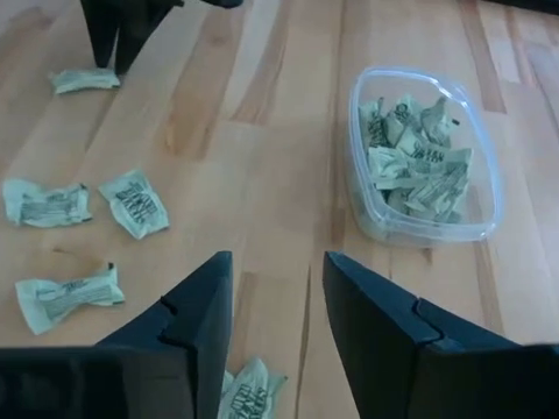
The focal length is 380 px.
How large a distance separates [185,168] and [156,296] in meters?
0.099

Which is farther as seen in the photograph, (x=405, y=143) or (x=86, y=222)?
(x=405, y=143)

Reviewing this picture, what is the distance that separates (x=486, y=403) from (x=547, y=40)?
1.784 feet

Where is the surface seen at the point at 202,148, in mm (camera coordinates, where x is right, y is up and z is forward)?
(-60, 47, 290)

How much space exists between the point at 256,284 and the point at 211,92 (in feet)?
0.578

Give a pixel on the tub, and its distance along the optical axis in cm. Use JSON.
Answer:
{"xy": [425, 157], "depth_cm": 26.9}

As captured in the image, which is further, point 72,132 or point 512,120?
point 512,120

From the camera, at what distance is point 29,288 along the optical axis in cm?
20.3

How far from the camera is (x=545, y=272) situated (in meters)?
0.285

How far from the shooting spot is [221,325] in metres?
0.087

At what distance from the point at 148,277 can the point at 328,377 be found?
12.3 centimetres

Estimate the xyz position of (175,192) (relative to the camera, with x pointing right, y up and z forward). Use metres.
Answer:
(-0.075, 0.012, 0.265)

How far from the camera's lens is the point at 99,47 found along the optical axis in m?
0.298

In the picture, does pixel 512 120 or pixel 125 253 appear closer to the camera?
pixel 125 253

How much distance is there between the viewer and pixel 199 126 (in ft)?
0.991

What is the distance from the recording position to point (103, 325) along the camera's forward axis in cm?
21.1

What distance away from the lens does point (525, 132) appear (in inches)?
14.31

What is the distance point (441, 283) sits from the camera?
266 millimetres
